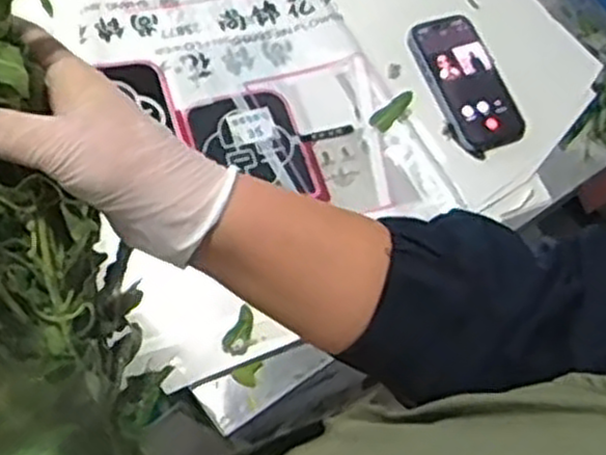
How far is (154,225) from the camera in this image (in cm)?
35.7

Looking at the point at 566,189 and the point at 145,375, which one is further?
the point at 566,189

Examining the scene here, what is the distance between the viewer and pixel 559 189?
81.5 cm

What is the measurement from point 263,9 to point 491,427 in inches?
23.78

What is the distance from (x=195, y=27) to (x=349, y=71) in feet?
0.54

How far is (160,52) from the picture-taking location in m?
0.79

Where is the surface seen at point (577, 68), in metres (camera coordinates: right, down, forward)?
(0.279, -0.165, 0.853)

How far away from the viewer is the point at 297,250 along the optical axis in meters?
0.37

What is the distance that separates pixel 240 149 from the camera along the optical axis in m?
0.77

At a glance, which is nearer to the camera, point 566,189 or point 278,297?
point 278,297

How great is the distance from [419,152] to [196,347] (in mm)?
291

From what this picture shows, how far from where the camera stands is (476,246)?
0.40 metres

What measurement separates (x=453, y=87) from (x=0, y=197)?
0.56 metres

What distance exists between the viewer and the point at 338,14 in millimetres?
825

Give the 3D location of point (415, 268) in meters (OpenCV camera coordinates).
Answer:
(0.051, 0.019, 0.383)

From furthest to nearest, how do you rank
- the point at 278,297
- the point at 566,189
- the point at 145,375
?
the point at 566,189, the point at 145,375, the point at 278,297

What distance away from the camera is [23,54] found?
1.140 feet

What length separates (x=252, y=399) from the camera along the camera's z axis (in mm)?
703

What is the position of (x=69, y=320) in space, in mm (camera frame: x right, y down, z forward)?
(-118, 46, 390)

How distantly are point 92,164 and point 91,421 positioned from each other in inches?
5.66

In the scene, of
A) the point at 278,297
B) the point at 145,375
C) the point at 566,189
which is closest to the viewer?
the point at 278,297

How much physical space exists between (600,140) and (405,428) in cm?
56.2

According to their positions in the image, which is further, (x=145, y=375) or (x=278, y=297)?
(x=145, y=375)
